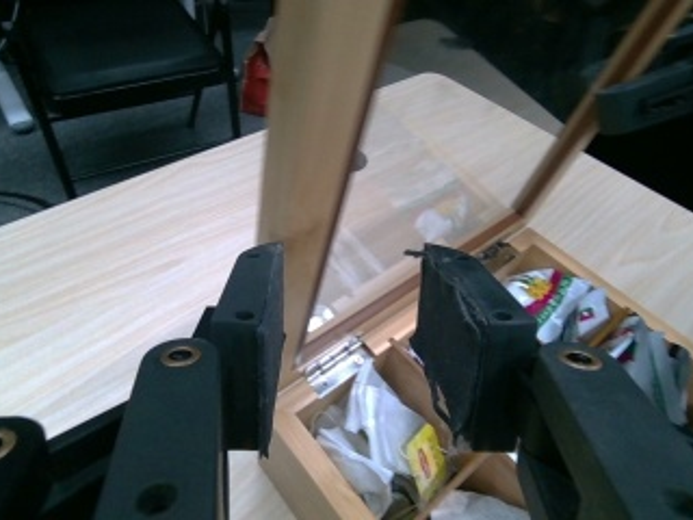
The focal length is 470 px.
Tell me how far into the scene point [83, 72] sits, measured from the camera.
~91.7 cm.
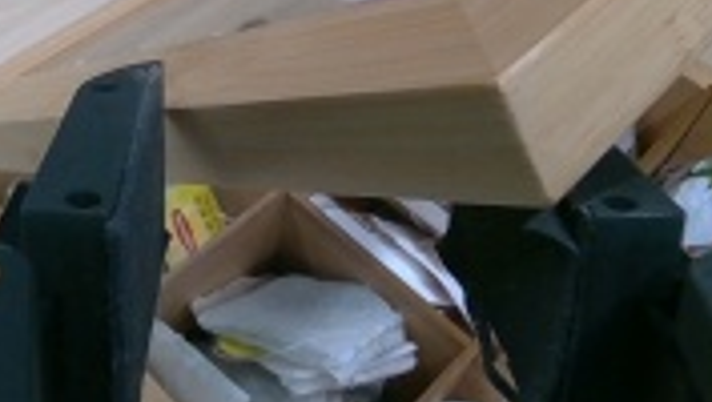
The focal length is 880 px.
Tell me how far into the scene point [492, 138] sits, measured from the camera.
~7.8 cm.
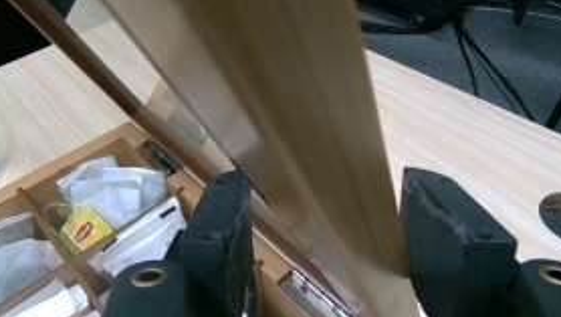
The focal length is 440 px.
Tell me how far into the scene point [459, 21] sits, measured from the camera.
~173.7 cm.
